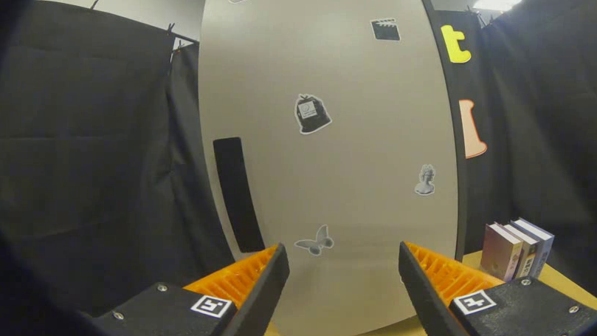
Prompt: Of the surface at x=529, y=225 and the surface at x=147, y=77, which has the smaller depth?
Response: surface at x=529, y=225

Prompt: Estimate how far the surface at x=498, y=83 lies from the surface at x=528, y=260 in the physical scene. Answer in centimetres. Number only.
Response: 99.7

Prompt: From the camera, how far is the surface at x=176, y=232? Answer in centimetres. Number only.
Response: 99.8

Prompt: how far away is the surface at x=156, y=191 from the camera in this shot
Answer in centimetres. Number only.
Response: 96.9

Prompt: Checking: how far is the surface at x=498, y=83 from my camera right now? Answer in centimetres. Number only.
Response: 81.3

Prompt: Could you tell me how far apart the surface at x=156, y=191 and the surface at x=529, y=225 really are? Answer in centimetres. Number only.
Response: 136.3

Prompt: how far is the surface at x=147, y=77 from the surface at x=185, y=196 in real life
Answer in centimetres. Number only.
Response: 70.8

